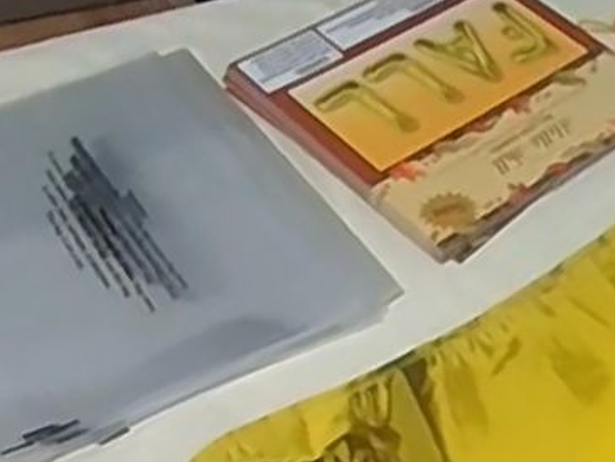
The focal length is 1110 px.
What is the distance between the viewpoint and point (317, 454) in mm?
476

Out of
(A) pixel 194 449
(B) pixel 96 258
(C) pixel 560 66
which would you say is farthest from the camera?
(C) pixel 560 66

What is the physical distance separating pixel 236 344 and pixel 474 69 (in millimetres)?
244

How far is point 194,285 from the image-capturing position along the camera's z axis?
52.6 centimetres

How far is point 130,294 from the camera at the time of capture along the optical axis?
0.518 m

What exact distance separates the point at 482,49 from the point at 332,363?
247mm

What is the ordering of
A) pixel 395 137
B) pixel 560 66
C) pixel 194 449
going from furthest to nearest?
pixel 560 66
pixel 395 137
pixel 194 449

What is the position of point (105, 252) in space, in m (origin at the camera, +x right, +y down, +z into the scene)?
(-0.098, 0.010, 0.532)

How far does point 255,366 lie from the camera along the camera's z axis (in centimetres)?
49.9

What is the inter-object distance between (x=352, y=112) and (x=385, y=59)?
50 millimetres

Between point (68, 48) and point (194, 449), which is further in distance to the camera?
point (68, 48)

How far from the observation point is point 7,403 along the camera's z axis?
1.518 feet

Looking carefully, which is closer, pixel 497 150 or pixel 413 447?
pixel 413 447

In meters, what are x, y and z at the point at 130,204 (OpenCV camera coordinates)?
(-0.088, -0.013, 0.549)

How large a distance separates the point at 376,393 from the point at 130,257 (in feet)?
0.437

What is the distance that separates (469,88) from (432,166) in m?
0.072

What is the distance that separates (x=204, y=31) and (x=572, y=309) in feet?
0.870

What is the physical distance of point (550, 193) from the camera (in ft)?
1.963

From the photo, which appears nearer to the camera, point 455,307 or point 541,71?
point 455,307

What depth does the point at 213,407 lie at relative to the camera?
48.0 cm

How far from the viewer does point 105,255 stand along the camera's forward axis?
1.741 feet

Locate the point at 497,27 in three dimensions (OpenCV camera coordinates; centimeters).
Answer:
(11.2, -12.1, 68.3)

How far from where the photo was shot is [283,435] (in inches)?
18.86
